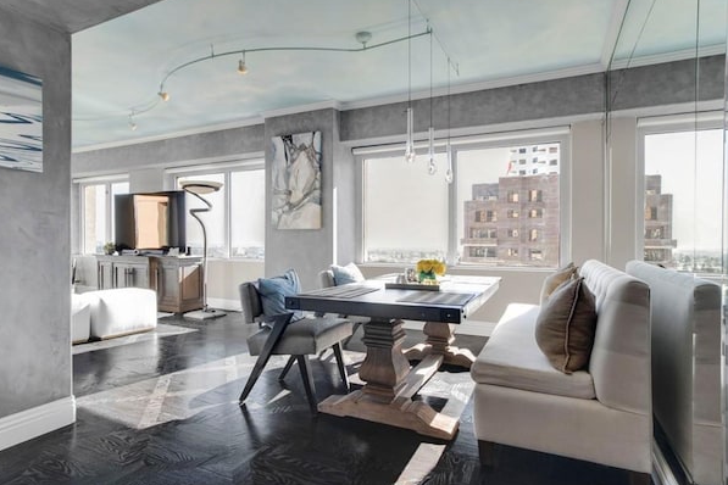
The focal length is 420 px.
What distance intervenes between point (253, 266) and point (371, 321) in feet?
13.2

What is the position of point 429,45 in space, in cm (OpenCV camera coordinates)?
(55, -165, 349)

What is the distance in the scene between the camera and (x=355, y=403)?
8.18ft

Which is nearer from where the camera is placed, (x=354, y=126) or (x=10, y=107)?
(x=10, y=107)

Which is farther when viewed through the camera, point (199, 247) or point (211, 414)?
point (199, 247)

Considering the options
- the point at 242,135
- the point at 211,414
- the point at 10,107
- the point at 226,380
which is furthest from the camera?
the point at 242,135

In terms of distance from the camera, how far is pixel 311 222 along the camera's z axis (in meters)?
5.05

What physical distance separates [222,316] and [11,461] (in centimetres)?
368

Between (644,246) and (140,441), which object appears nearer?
(140,441)

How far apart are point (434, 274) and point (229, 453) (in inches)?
68.7

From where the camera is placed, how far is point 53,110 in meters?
2.35

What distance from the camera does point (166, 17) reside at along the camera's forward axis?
2.99 meters

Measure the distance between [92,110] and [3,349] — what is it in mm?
4059

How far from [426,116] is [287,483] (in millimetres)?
3920

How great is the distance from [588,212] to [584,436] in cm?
285

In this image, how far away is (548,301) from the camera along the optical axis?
217 cm

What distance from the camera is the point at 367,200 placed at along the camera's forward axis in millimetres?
5378

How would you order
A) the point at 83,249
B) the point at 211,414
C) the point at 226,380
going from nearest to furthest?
the point at 211,414 → the point at 226,380 → the point at 83,249

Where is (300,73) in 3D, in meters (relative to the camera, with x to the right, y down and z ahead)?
(-0.62, -1.65, 4.08)

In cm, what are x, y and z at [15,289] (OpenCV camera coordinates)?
(-184, 25, 219)

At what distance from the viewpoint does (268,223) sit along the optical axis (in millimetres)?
5429

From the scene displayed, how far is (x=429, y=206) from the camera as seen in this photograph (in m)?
4.99

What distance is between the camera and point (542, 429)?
1857mm
